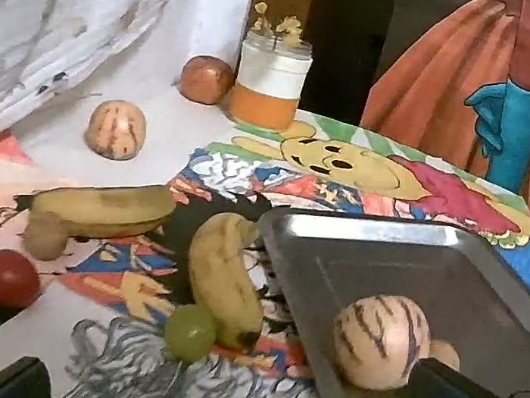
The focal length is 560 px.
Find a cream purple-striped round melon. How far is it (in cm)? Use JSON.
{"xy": [381, 343], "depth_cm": 26.6}
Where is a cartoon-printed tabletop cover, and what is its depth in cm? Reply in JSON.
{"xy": [149, 383], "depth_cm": 25.4}
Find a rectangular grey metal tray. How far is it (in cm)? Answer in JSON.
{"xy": [487, 266], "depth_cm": 42.7}
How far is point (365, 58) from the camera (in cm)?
89.0
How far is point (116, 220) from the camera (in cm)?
35.2
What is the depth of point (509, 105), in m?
0.832
